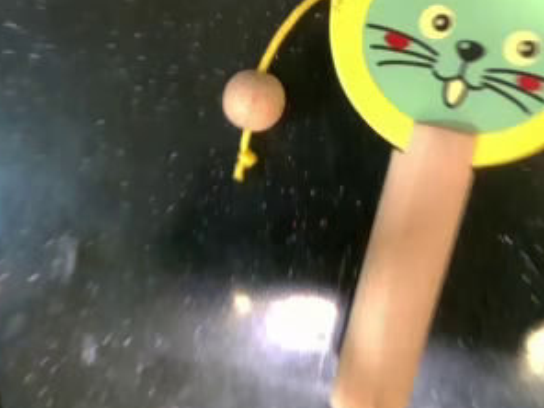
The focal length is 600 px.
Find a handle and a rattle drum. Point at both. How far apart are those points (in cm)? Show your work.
Handle: at (401, 291), depth ~ 10.9 cm
Rattle drum: at (432, 135), depth ~ 10.4 cm
Difference in the image plane ~ 2.8 cm
Depth difference = 10.9 - 10.4 = 0.5 cm
Distance = sqrt(difference in the image plane**2 + depth difference**2) = sqrt(2.8**2 + 0.5**2) = 2.8 cm
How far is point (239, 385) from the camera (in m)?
0.138
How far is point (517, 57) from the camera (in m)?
0.101
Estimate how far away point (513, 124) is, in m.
0.103
